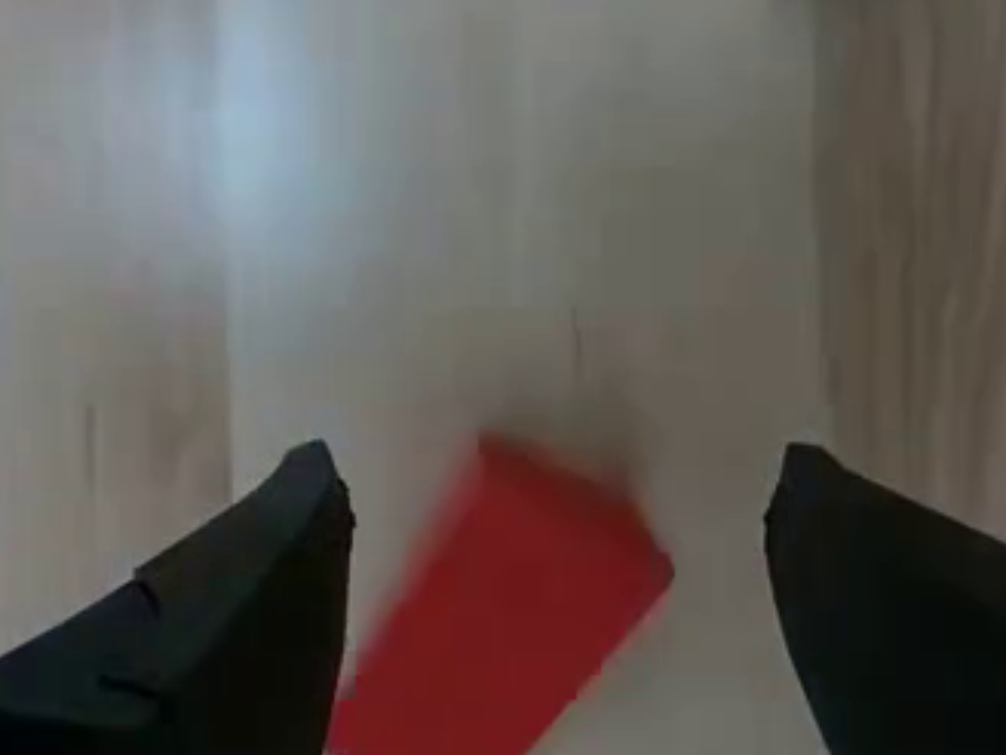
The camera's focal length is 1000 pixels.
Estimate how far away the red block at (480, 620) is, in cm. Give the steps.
Physical span ≈ 3.2 cm
Edge pixels: (403, 577), (591, 681)
Apparent span = √((591 − 403)² + (681 − 577)²) = 215 px
Depth = focal length × physical span ÷ apparent span = 1000 × 3.2 ÷ 215 = 14.9 cm
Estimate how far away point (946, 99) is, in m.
0.149
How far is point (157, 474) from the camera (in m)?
0.154
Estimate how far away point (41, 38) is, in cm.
14.3
